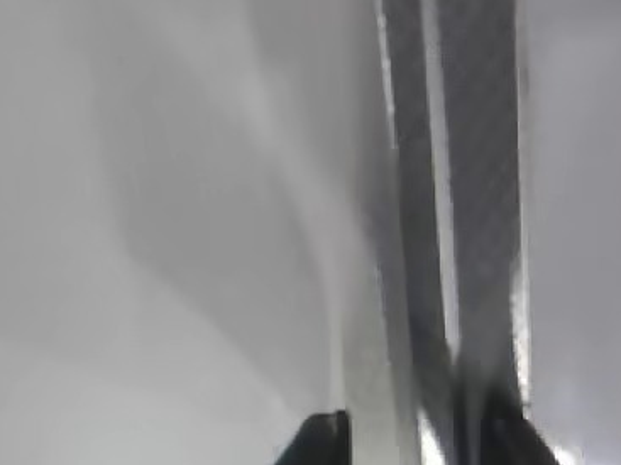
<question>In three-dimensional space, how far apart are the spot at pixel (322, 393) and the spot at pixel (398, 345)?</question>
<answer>1.5 cm.</answer>
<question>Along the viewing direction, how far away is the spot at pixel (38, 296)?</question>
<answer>12.0 cm.</answer>
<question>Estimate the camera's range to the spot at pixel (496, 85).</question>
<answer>9.9 cm.</answer>
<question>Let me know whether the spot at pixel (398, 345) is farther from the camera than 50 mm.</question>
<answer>Yes.</answer>
